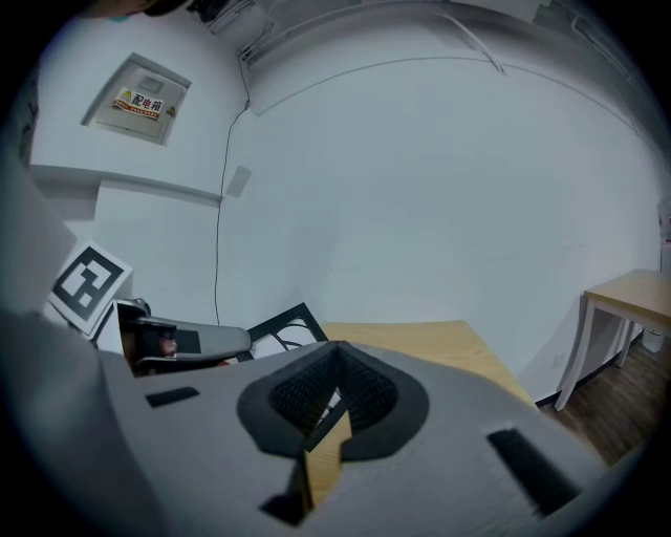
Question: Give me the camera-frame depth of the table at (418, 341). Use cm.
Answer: 44.9 centimeters

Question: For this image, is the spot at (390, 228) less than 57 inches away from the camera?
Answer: yes

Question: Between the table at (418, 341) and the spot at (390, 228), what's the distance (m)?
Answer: 0.419 meters

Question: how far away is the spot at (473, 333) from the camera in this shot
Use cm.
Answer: 41.4 centimeters

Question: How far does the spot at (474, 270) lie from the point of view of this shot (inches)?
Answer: 19.3 inches

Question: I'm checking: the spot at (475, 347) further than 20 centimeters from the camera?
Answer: yes

